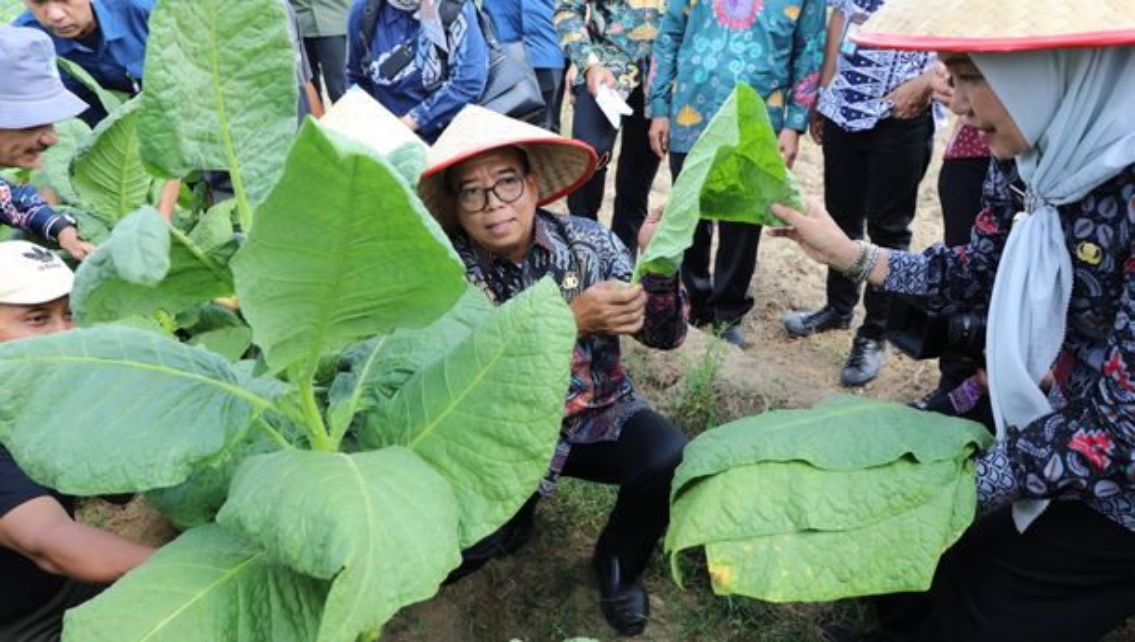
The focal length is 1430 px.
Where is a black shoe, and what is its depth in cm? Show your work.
Location: (620, 598)
Endpoints: (601, 557), (639, 633)
Size in the image = sqrt((639 - 601)**2 + (633 - 557)**2) = 85 px
Real size ~ 18.9 cm
Depth = focal length * real size / size in the image = 1430 * 18.9 / 85 = 318.0 cm
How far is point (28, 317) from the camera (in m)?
2.848
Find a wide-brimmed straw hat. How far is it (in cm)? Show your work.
Location: (497, 134)
Endpoints: (427, 157), (596, 157)
Size in the image = 596 - 427 = 169 px
Real size ~ 34.0 cm
Depth = focal length * real size / size in the image = 1430 * 34.0 / 169 = 287.7 cm
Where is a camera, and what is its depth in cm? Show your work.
Location: (934, 330)
Endpoints: (888, 321), (985, 339)
Size in the image = sqrt((985 - 888)**2 + (339 - 321)**2) = 99 px
Real size ~ 19.4 cm
Depth = focal length * real size / size in the image = 1430 * 19.4 / 99 = 280.2 cm
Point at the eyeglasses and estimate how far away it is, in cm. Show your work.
Location: (497, 188)
Endpoints: (458, 203), (523, 183)
Size in the image = sqrt((523 - 458)**2 + (203 - 183)**2) = 68 px
Real size ~ 13.8 cm
Depth = focal length * real size / size in the image = 1430 * 13.8 / 68 = 290.2 cm
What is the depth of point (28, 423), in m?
2.042
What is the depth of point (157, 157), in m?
2.110
